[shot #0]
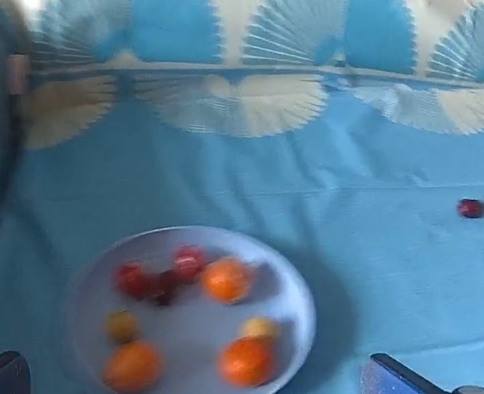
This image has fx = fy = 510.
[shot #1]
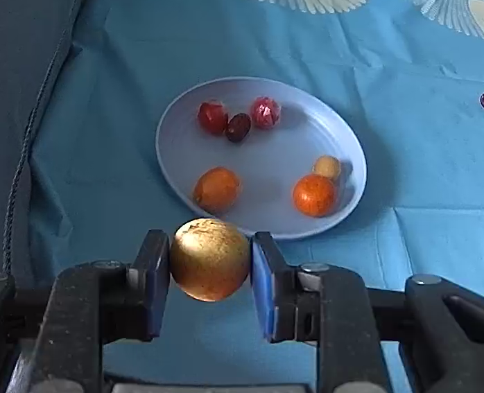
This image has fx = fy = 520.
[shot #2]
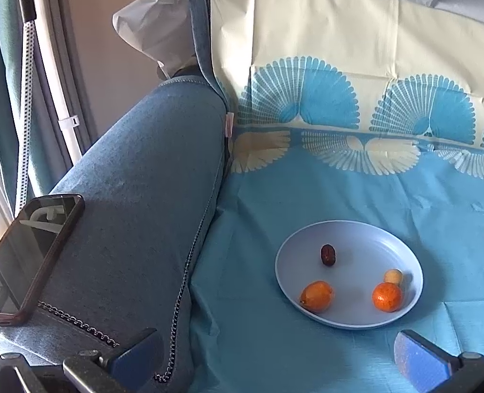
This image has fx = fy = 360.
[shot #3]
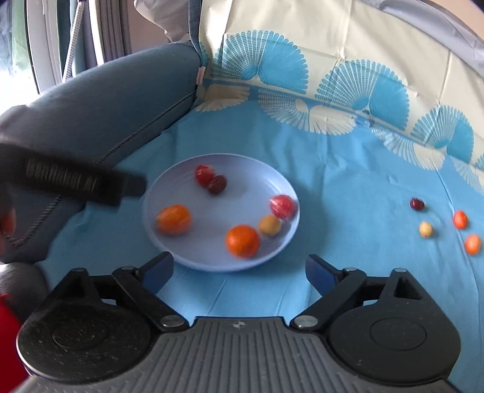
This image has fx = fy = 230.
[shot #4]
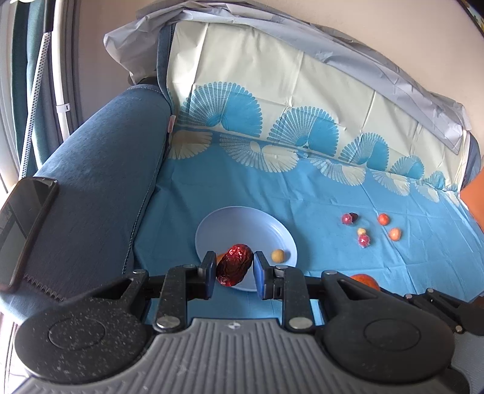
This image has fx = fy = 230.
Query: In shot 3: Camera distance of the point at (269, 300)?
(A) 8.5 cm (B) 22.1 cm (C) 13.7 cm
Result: B
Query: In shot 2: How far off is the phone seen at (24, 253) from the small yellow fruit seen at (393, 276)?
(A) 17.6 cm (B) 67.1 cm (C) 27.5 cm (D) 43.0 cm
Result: D
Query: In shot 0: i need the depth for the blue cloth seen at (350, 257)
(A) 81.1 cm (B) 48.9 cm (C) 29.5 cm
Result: B
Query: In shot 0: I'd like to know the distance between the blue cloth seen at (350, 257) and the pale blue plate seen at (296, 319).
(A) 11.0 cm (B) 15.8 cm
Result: A
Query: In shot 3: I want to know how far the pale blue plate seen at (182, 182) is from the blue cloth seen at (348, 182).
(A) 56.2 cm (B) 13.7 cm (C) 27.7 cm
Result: C
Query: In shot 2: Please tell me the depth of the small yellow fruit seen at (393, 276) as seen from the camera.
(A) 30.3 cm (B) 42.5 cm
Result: B
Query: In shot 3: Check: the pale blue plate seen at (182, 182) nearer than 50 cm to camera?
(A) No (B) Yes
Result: B
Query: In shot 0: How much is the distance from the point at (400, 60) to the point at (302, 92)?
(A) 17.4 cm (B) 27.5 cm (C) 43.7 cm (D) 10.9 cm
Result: A
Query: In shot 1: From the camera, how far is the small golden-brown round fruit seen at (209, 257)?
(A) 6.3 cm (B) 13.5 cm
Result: B
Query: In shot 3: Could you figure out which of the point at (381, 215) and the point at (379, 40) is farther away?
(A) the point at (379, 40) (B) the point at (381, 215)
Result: A
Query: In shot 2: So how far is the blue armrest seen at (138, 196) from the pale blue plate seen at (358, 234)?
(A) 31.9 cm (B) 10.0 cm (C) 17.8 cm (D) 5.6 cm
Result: A
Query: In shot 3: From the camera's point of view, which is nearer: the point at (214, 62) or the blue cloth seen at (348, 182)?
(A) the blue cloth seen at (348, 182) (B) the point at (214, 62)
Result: A
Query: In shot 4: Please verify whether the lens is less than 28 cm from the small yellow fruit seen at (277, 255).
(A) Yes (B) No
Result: B
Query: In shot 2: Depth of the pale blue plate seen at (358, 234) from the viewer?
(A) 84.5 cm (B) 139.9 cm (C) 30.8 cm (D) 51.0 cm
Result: D
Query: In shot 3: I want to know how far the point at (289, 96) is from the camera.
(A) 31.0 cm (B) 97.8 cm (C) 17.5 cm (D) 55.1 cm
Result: D
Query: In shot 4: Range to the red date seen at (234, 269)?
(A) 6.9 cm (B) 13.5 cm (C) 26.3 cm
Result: B
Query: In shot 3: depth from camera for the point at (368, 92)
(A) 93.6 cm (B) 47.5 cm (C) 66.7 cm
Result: B
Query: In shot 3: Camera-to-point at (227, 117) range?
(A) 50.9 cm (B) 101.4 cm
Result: A
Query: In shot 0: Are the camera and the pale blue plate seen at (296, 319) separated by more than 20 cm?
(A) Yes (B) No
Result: A
